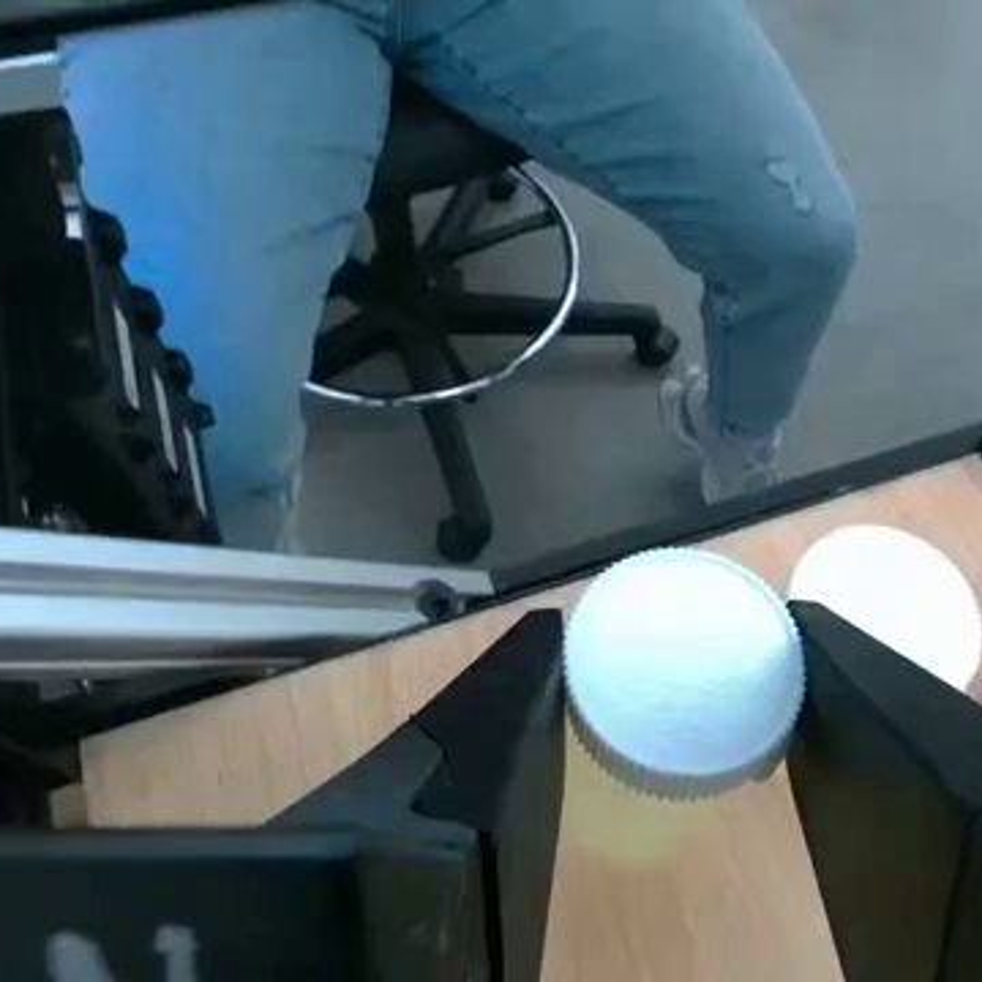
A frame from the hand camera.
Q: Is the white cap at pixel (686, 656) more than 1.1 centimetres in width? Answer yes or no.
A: yes
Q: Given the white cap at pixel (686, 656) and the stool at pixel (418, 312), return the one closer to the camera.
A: white cap
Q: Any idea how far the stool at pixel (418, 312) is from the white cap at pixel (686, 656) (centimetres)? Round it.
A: 102
